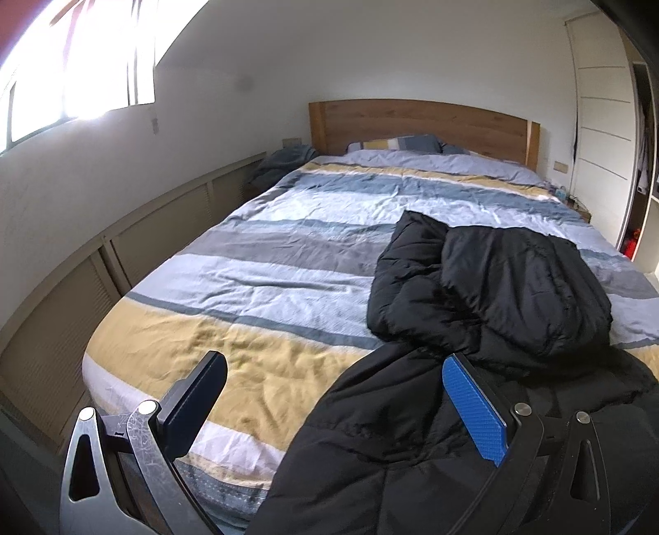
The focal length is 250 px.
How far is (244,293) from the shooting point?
1.545 ft

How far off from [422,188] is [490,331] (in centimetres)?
91.5

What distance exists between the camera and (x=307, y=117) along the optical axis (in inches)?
67.17

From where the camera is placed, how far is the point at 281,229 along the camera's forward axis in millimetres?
706

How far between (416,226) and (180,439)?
0.448 m

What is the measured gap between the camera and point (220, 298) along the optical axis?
45.7cm

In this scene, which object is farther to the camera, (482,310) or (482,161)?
(482,161)

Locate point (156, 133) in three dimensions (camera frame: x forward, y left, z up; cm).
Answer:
(86.3, 87.6, 72.7)

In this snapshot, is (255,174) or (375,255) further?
(255,174)

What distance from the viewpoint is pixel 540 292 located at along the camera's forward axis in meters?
0.228

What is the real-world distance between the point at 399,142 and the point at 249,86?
4.068ft

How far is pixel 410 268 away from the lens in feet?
1.235

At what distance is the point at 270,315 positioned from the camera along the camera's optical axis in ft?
1.376

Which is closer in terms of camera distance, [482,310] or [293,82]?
[482,310]

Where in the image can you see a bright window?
(74, 74)

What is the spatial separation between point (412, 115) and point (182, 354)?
6.356 feet

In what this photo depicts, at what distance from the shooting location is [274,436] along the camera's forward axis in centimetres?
25.7

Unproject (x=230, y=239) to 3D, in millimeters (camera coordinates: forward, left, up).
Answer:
(670, 292, 116)
